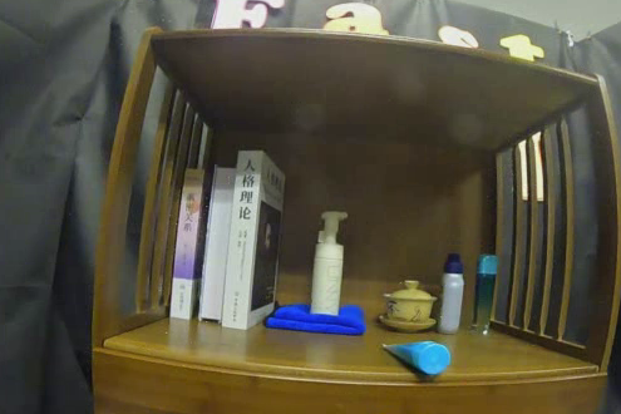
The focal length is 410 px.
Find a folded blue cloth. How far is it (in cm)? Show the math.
Location: (316, 320)
Edge pixels: (267, 318), (364, 320)
Size in pixels = sqrt((364 - 267)^2 + (320 - 318)^2) = 97 px
Real size ≈ 13.2 cm
Distance = focal length * real size / size in pixels = 410 * 13.2 / 97 = 55.8 cm
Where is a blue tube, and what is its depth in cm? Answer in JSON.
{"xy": [422, 355], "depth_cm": 34.4}
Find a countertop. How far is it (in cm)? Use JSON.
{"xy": [279, 350], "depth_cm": 42.3}
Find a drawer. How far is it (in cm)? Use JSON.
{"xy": [329, 412], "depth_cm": 33.8}
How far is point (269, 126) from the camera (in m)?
0.692
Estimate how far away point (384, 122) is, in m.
0.616
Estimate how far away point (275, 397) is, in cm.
34.4
